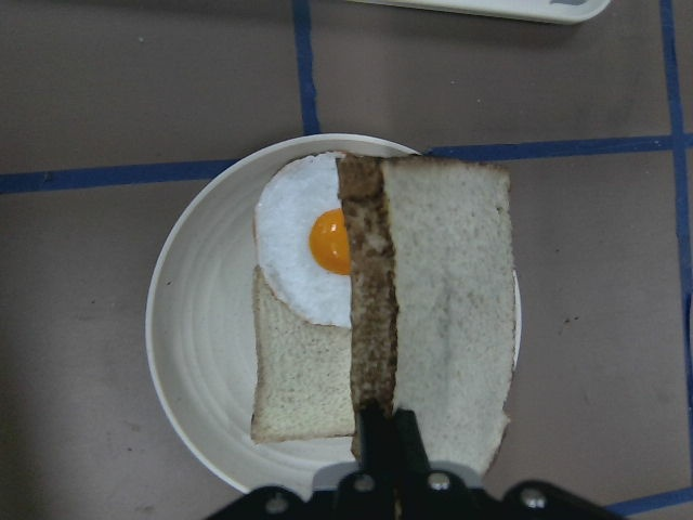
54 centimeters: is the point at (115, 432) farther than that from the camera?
no
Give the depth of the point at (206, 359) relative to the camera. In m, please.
Roughly 0.267 meters.
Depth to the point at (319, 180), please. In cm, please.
It's 26.1 centimeters away.
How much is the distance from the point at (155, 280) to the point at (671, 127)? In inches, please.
It comes to 13.1 inches.
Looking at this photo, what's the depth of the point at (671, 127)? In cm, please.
Estimated at 33.1 centimeters.
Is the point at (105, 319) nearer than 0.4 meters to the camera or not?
yes
